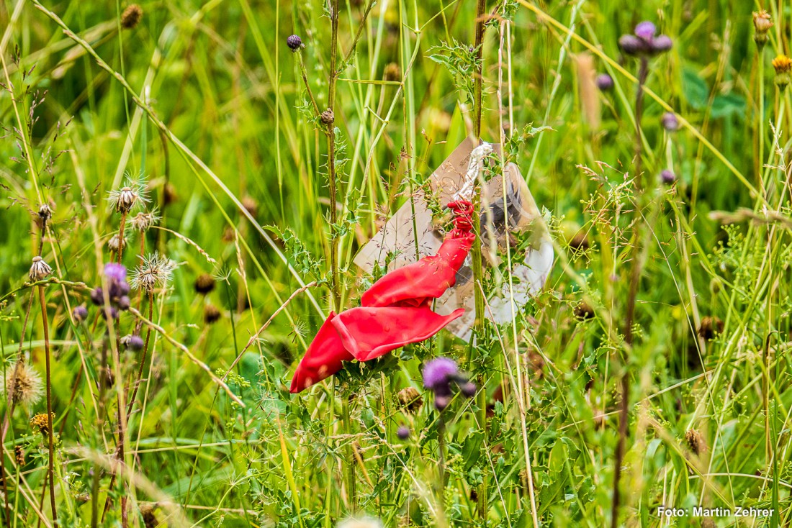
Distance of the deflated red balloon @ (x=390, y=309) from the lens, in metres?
Along the camera's viewing axis, the deflated red balloon @ (x=390, y=309) is 0.825 metres out.
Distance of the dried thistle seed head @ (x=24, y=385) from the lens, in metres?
Along the camera's viewing axis, the dried thistle seed head @ (x=24, y=385) is 0.974 metres out.
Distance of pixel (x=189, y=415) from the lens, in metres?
Along the camera's viewing axis, pixel (x=189, y=415) is 1.165 metres out.
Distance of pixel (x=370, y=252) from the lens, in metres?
Along the camera's viewing axis, pixel (x=370, y=252) is 0.920 metres out.
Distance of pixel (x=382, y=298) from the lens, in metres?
Along the camera's viewing axis, pixel (x=382, y=298) is 0.833 metres out.
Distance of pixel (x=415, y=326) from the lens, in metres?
Along the camera's viewing axis, pixel (x=415, y=326) is 0.821 metres out.
